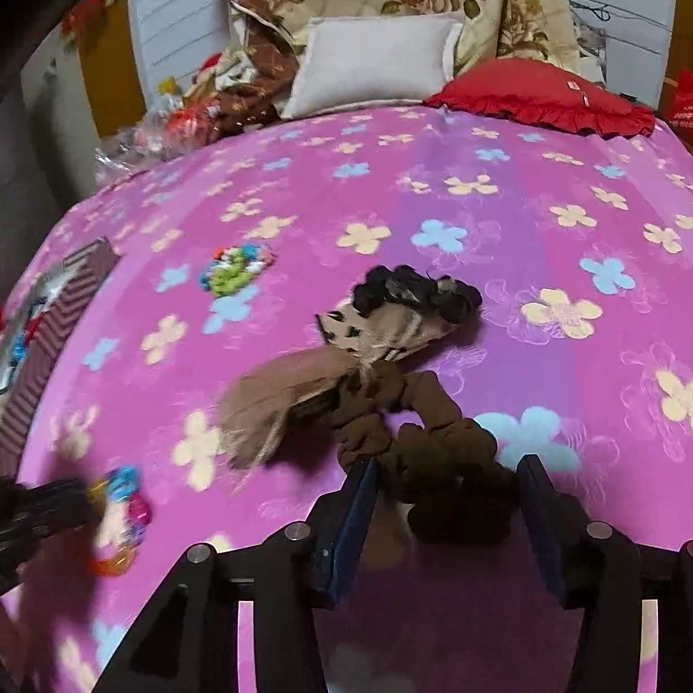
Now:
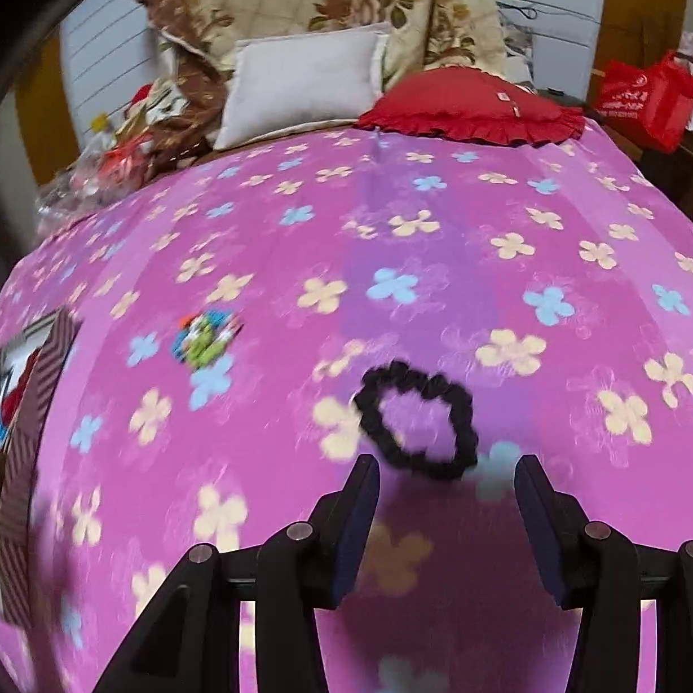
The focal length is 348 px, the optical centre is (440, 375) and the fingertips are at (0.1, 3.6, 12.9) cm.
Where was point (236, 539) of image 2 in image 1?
[212, 470]
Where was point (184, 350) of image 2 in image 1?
[211, 277]
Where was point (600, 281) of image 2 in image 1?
[664, 262]
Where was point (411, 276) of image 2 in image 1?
[461, 229]
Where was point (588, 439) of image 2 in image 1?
[641, 421]
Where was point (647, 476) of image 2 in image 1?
out of view
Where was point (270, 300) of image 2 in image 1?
[308, 240]
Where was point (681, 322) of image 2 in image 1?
out of view
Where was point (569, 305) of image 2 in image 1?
[629, 278]
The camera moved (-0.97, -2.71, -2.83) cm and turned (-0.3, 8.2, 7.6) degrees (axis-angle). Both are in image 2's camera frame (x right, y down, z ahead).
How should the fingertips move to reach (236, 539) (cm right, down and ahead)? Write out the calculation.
In image 1: (212, 470)
Lens distortion: large, but it has little effect on this depth
With the camera's turn undone = (212, 470) rotated by (0.3, -8.2, -7.6) degrees = (150, 515)
Parallax in x = 150 - 236 = -86 px
Pixels from centre = 150 - 440 = -290 px
Depth = (focal length × move right - pixels from centre × move ahead) / parallax = (348 × (-0.97) - (-290) × (-2.83)) / (-86) = (-337.56 - 820.7) / (-86) = -1158.26 / (-86) = 13.5 cm
Right of the camera ≈ -10.0 cm
Down from the camera ≈ 8.0 cm
Offset = (right, down, depth) - fingertips = (-10.0, 8.0, 13.5) - (0.1, 3.6, 12.9) = (-10.1, 4.4, 0.6) cm
Would the fingertips close on that exact spot? no
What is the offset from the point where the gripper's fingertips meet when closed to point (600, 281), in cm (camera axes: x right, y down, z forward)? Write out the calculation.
In image 1: (664, 262)
Lens distortion: too large to triangulate
Depth by eye ≈ 26.1 cm
Right of the camera ≈ 13.4 cm
Down from the camera ≈ -7.9 cm
Offset = (right, down, depth) - fingertips = (13.4, -7.9, 26.1) - (0.1, 3.6, 12.9) = (13.3, -11.5, 13.2) cm
Would the fingertips close on that exact spot? no
